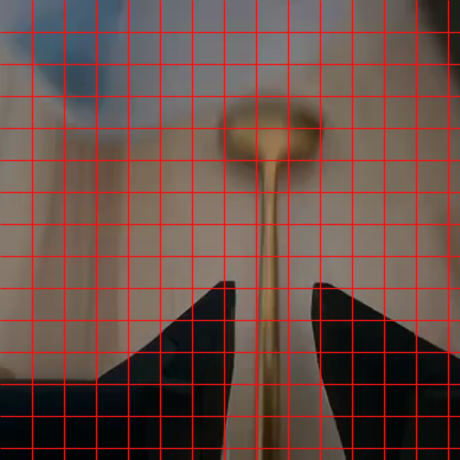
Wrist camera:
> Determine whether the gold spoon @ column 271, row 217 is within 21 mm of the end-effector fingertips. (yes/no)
no
